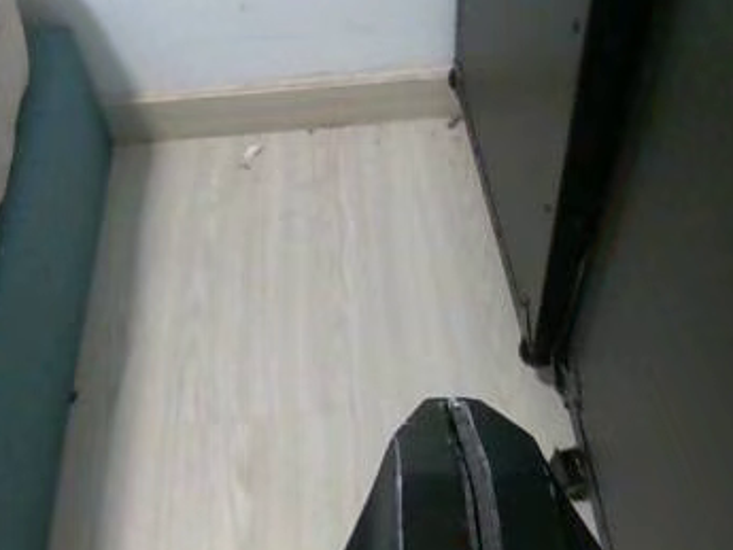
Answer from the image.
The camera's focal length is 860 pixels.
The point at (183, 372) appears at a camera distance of 39.6 inches.
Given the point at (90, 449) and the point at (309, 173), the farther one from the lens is the point at (309, 173).
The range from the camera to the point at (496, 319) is 40.3 inches.
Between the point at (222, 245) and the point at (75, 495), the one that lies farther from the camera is the point at (222, 245).
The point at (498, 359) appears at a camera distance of 38.9 inches.
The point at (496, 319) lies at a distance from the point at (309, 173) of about 13.7 inches.
